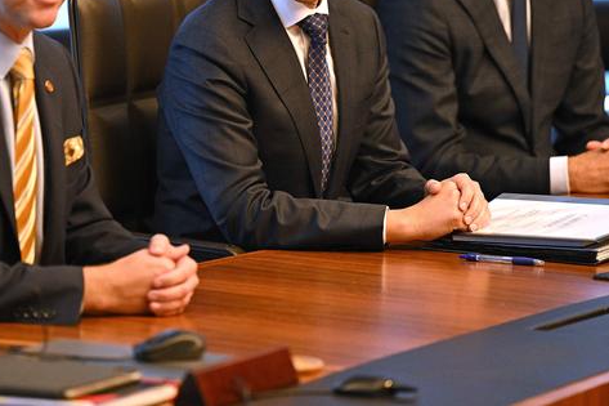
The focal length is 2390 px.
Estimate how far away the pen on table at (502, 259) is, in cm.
457.8
